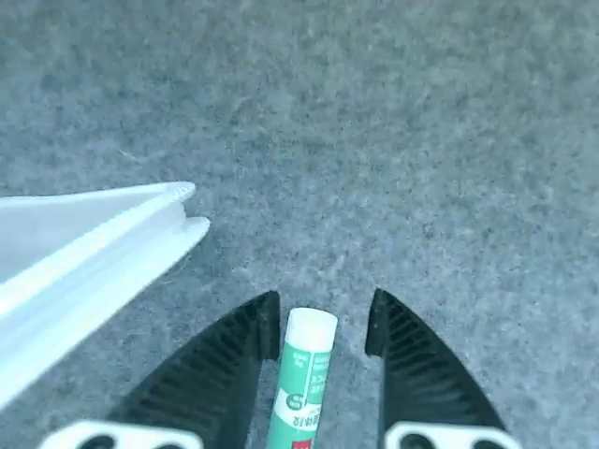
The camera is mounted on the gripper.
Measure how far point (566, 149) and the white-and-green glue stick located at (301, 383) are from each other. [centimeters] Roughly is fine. About 14 cm, straight-line.
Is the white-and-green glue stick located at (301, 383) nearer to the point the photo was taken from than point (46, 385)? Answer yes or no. Yes
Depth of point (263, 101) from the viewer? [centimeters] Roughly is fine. Its depth is about 18 cm.
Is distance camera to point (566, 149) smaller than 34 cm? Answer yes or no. Yes
